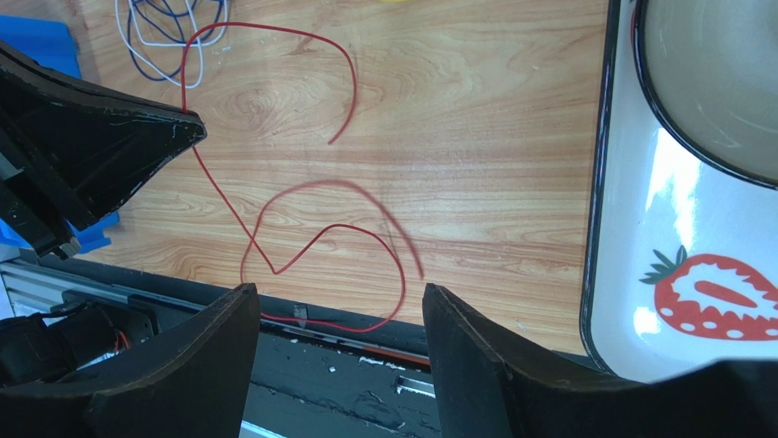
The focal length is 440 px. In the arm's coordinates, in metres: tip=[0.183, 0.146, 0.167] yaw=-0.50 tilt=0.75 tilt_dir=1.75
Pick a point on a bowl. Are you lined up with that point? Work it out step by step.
Bowl: at (715, 81)
Spot straight below the gripper: (468, 199)
Error right in the image ≈ 0.105 m
Error up in the image ≈ 0.068 m
Image right, in the arm's axes = (cos(yaw), sin(yaw)) = (cos(-0.50), sin(-0.50)) = (0.878, -0.479)
Image up, in the arm's axes = (-sin(yaw), cos(yaw)) = (0.479, 0.878)
Move = error right × image right + error up × image up = 0.105 × (0.878, -0.479) + 0.068 × (0.479, 0.878) = (0.125, 0.009) m
Target = tip + move = (0.183, 0.146) + (0.125, 0.009) = (0.308, 0.155) m
Distance to move = √(0.125² + 0.009²) = 0.125 m
Lined up (within 0.02 m)? 0.125 ≥ 0.02, so no
